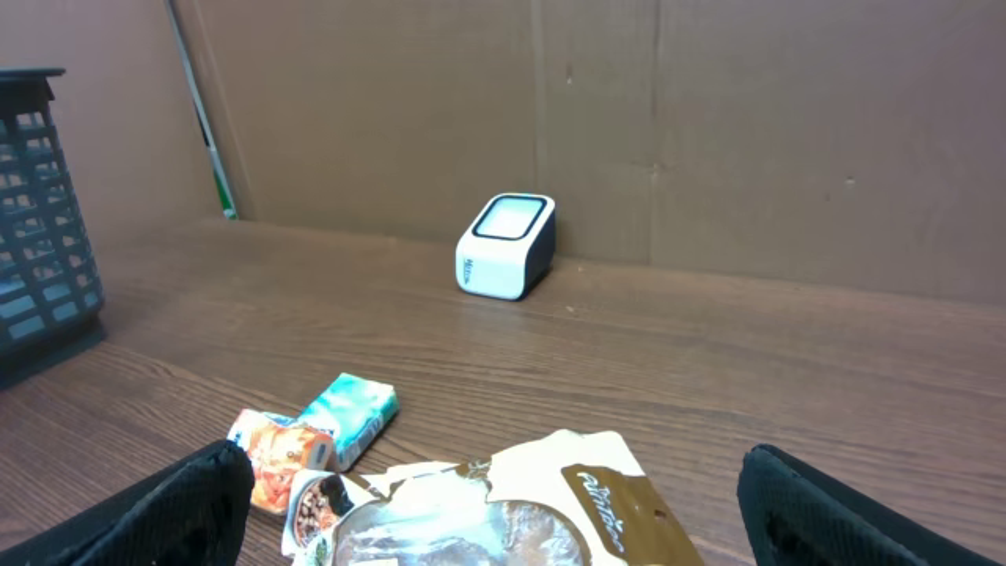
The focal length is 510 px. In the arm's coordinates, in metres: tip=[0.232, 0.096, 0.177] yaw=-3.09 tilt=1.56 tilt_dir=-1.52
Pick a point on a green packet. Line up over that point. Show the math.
Green packet: at (354, 407)
Where the gripper would land: below the image
Offset right in the image ~ -0.121 m
Offset up in the image ~ 0.231 m
Image right, in the arm's axes = (cos(yaw), sin(yaw)) = (cos(-3.09), sin(-3.09)) = (-0.999, -0.052)
Image up, in the arm's axes = (-sin(yaw), cos(yaw)) = (0.052, -0.999)
Move = offset right * image right + offset up * image up = -0.121 * (-0.999, -0.052) + 0.231 * (0.052, -0.999) = (0.133, -0.224) m
Target = tip + move = (0.232, 0.096) + (0.133, -0.224) = (0.365, -0.128) m
Length of the move = sqrt(0.133**2 + (-0.224)**2) = 0.261 m
Lined up already (within 0.02 m)? 0.261 >= 0.02, so no
